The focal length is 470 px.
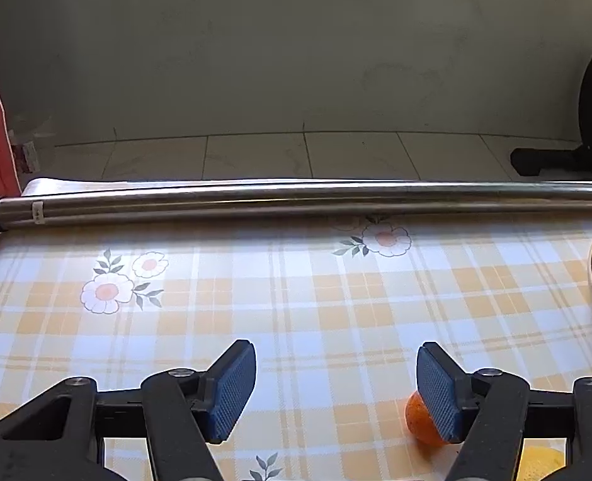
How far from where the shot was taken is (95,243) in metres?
0.347

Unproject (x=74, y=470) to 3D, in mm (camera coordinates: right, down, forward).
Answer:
(-36, 36, 62)

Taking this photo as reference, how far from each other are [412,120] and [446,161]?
182mm

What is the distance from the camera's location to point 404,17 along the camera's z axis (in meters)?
1.200

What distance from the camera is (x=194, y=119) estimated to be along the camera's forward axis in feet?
4.492

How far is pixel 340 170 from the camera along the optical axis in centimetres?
129.7

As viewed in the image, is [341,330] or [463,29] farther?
[463,29]

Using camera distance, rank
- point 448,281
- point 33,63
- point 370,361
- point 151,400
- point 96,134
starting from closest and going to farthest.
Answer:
point 151,400 → point 370,361 → point 448,281 → point 33,63 → point 96,134

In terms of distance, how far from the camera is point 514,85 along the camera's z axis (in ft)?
4.430

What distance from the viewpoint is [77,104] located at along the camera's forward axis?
1280mm

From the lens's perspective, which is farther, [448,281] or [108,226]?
[108,226]

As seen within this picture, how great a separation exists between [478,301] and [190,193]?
23.1 centimetres

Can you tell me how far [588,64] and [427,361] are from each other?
5.334 feet

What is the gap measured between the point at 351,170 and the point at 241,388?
3.994 feet

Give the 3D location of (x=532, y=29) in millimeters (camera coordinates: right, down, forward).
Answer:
(720, -657, 1221)

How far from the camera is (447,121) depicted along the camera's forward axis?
1.436 meters

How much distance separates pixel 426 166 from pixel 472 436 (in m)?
1.327

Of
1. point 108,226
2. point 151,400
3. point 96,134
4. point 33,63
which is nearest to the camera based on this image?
point 151,400

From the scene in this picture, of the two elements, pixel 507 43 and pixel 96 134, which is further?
pixel 96 134

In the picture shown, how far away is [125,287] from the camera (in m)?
0.316

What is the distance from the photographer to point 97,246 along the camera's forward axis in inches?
13.60

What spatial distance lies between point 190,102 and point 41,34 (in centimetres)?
50.8

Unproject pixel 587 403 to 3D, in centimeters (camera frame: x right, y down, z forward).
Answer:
(5.8, 3.3, 7.7)
